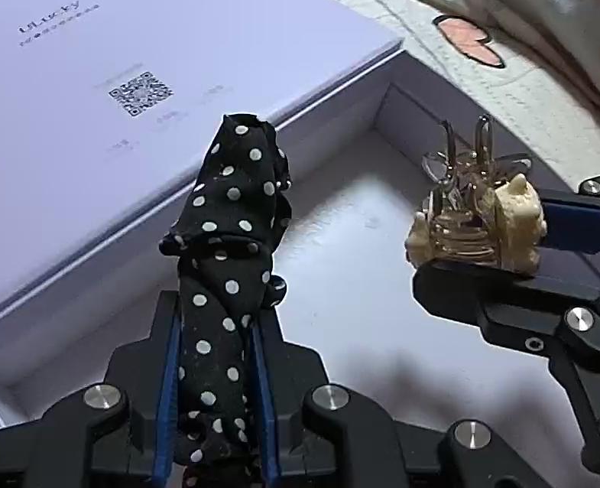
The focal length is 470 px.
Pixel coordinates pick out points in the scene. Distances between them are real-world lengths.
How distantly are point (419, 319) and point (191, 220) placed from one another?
12.6cm

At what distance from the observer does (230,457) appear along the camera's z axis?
0.096 metres

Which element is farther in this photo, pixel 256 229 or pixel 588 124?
pixel 588 124

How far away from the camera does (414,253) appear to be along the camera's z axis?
0.415 feet

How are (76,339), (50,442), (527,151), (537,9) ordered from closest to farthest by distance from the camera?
(50,442) < (76,339) < (527,151) < (537,9)

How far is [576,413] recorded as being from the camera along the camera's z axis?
89 millimetres

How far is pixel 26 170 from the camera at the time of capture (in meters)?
0.138

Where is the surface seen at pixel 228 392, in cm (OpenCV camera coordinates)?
(-1.5, 3.3, 9.9)

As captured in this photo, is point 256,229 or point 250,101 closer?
point 256,229

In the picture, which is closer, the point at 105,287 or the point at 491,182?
the point at 491,182

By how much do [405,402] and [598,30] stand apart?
12.12 inches

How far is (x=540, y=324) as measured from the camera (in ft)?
0.345

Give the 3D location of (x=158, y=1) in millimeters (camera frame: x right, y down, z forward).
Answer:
(-66, -117, 198)

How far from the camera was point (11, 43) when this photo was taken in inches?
6.98

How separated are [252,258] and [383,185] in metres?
0.131

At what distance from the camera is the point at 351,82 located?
0.180 metres

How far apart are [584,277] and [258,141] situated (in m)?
0.172

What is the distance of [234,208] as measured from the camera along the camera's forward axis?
111 millimetres

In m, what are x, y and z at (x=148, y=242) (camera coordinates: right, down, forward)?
(-0.050, 0.000, 0.149)

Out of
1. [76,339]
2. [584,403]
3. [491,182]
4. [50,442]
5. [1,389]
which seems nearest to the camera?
[50,442]

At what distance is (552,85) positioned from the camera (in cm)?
31.1

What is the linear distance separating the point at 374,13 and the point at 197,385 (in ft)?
0.917
